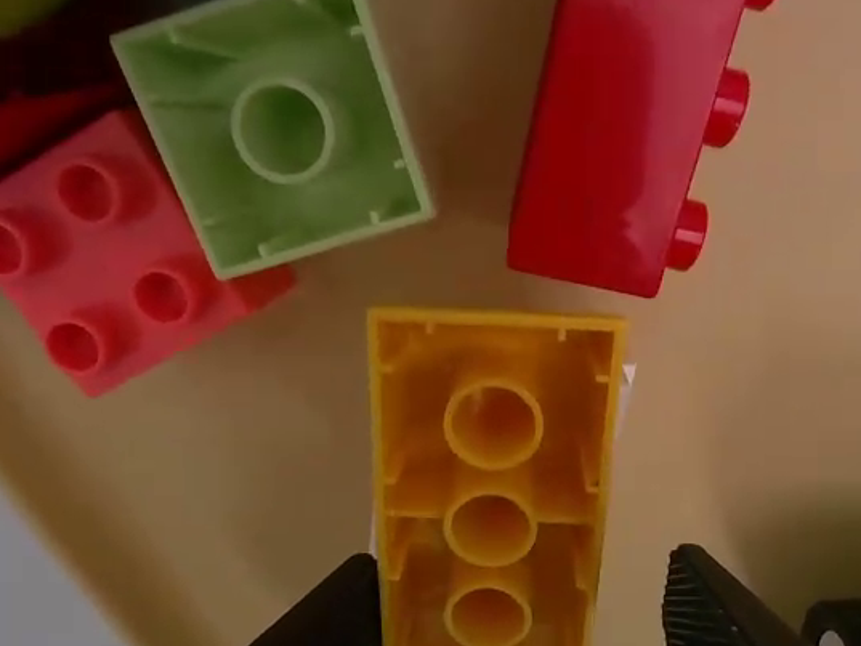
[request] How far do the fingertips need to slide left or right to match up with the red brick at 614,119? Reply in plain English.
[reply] For the red brick at 614,119: 1.0 cm right.
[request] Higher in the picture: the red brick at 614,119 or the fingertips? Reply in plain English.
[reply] In the picture, the red brick at 614,119 appears higher than the fingertips.
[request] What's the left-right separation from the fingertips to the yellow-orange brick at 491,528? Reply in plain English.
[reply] About 0.5 cm left, I think.
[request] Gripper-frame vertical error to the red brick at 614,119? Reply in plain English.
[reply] Move 6.5 cm up.
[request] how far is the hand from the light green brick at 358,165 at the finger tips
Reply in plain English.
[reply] It's 6.6 cm.
